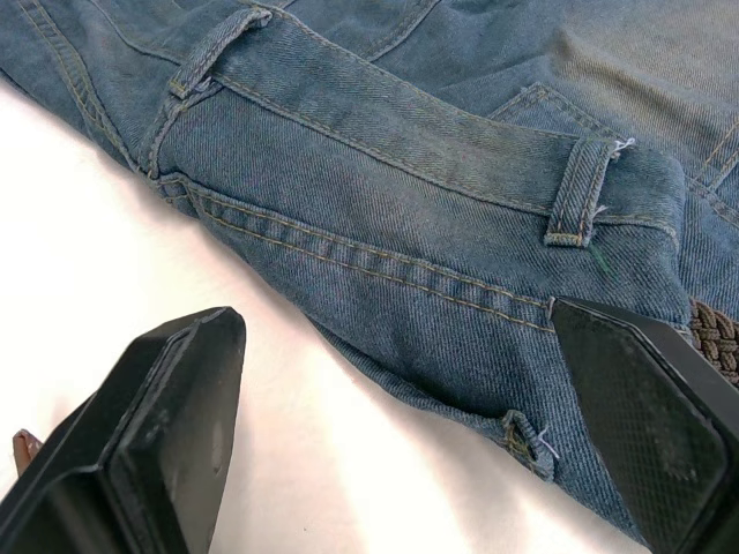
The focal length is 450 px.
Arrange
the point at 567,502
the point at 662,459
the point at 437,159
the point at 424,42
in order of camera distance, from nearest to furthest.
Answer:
1. the point at 662,459
2. the point at 567,502
3. the point at 437,159
4. the point at 424,42

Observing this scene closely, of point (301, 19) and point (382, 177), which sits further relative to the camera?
point (301, 19)

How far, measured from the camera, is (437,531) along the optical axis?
0.121 m

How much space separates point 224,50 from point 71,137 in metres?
0.105

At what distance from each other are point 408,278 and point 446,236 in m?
0.019

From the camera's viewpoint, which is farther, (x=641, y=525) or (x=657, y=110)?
(x=657, y=110)

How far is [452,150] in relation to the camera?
0.163m

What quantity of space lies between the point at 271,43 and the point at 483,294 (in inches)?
5.11

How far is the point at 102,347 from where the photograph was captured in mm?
160

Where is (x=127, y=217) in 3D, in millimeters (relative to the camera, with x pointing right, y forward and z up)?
(-104, 195, 22)

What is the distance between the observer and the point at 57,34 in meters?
0.207

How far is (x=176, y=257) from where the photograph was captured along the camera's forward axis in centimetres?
18.1

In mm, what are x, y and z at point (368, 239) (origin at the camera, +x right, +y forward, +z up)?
(1, 145, 9)

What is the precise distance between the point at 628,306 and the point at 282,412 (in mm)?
106

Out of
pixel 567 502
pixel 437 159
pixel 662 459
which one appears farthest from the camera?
pixel 437 159

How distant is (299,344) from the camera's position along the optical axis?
0.508ft

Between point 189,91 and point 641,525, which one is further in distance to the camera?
point 189,91

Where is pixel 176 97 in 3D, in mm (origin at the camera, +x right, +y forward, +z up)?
(-71, 168, 64)

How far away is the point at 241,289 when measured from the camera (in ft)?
0.559

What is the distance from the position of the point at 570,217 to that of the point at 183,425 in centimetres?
12.1

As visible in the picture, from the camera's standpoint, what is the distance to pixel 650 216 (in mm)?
130

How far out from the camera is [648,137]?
17.7 cm

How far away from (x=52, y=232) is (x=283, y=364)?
0.406ft
